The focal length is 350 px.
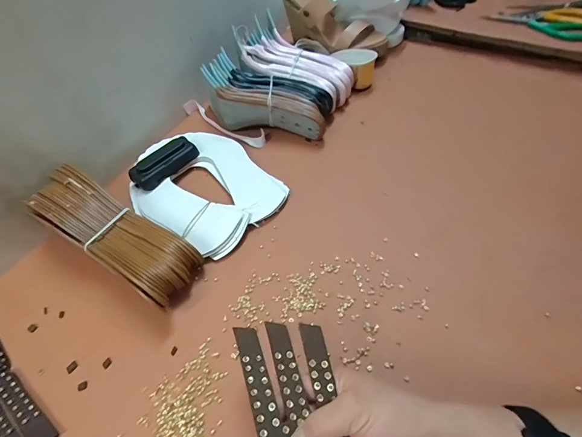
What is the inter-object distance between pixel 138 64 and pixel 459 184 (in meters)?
0.87

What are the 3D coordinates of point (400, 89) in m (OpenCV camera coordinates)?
(0.260, -0.308, 0.829)

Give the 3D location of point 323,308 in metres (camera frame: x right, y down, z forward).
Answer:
(0.038, 0.104, 0.402)

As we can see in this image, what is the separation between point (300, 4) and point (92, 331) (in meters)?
0.66

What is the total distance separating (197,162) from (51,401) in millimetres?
358

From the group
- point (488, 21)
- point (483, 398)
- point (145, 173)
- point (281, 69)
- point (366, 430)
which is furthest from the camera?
point (488, 21)

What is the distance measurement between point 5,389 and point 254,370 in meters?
0.30

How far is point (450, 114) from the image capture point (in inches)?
33.42

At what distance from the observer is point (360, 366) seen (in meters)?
0.36

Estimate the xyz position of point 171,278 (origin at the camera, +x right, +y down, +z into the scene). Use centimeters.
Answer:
(-13.7, 6.9, 40.0)

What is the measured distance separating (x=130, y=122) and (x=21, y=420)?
41.7 cm

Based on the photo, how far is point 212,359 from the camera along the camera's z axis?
38.0 centimetres

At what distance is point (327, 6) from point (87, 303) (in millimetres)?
650

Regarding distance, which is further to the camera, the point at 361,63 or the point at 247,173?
the point at 361,63

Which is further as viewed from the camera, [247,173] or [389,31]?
[389,31]

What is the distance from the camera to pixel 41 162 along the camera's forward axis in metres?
0.47

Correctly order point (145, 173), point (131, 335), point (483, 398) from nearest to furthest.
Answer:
point (483, 398), point (131, 335), point (145, 173)

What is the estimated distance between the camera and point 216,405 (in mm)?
353

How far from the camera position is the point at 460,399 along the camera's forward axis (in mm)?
332

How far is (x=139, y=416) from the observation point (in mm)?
354

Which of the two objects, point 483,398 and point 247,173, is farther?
point 247,173

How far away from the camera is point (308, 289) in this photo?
418 millimetres

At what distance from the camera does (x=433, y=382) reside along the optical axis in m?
0.34
